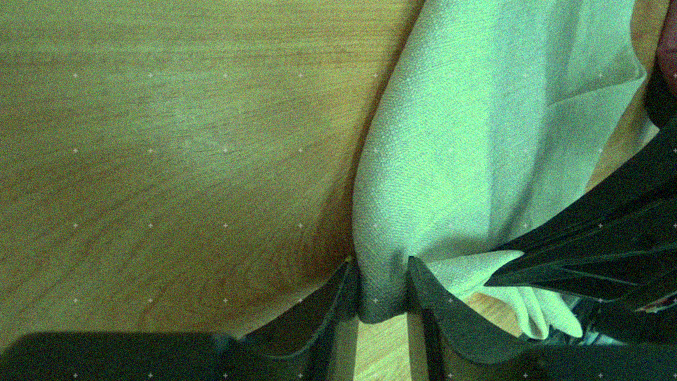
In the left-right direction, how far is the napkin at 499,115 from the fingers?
5.7 cm right, approximately.

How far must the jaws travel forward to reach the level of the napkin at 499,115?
Close to 8.1 cm.

